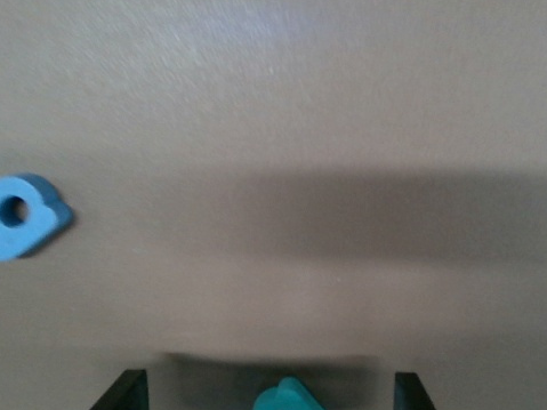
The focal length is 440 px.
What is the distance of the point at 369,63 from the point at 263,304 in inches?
3.44

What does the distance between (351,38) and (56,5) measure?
0.305ft

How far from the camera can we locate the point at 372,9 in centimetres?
13.5

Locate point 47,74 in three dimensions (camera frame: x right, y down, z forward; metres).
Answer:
(-0.073, -0.042, 0.149)

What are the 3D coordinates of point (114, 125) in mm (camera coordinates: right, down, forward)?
(-52, -26, 150)

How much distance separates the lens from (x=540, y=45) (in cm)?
13.1

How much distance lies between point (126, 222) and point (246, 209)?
4.2 cm

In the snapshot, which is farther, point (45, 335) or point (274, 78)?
point (45, 335)

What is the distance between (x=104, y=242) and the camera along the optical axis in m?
0.157

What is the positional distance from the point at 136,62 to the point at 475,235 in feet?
0.407

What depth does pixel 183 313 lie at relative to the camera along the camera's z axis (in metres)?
0.158

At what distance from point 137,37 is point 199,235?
66 mm

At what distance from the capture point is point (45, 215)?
0.470ft

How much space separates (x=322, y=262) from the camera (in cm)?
15.0

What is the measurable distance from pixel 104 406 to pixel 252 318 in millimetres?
53

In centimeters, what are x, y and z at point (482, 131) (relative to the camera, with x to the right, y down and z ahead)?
(6.7, -2.3, 13.7)

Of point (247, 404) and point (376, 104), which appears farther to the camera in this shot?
point (247, 404)

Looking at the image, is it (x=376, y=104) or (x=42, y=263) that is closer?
(x=376, y=104)

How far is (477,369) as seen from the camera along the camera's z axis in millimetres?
150

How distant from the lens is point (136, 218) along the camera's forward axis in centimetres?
15.4

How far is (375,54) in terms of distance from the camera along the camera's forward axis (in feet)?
0.449
